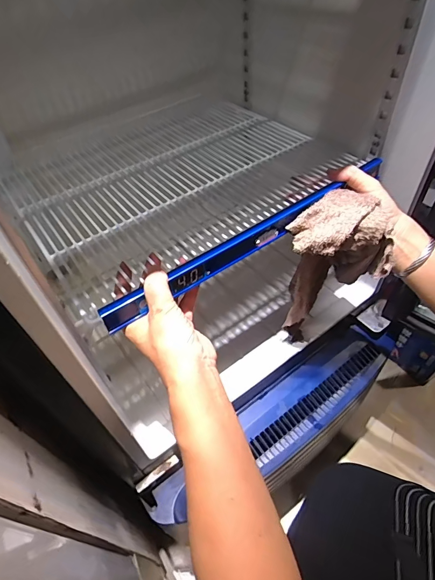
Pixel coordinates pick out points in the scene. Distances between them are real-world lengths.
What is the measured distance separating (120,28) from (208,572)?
682 mm

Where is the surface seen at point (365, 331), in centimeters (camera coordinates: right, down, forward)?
(26.8, 7.4, 63.2)

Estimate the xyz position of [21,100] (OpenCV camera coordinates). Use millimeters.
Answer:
(-281, -271, 502)

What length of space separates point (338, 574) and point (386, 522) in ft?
0.337

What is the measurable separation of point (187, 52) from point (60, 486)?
65.6 centimetres

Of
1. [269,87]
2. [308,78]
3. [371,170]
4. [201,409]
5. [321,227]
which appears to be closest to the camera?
[201,409]

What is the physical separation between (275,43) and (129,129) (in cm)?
27.2

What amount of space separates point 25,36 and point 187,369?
19.54 inches

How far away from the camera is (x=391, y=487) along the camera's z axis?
53.2cm

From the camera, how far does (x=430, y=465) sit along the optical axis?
30.62 inches

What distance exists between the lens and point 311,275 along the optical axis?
45.2 centimetres

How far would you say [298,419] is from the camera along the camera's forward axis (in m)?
0.557

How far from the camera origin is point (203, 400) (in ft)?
0.991

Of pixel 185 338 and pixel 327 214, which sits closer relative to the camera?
pixel 185 338

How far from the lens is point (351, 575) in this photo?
45.6 centimetres

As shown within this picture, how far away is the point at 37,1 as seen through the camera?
0.456 meters

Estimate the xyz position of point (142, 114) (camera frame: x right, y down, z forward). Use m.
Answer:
(-0.130, -0.306, 0.612)

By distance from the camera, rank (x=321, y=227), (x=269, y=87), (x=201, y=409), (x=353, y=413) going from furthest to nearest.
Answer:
(x=353, y=413), (x=269, y=87), (x=321, y=227), (x=201, y=409)

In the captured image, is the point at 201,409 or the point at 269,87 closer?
the point at 201,409

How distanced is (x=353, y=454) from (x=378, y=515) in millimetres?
297

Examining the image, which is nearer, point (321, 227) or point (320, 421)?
point (321, 227)

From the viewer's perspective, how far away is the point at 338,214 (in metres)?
0.385

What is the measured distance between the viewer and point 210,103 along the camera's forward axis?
65.8 centimetres
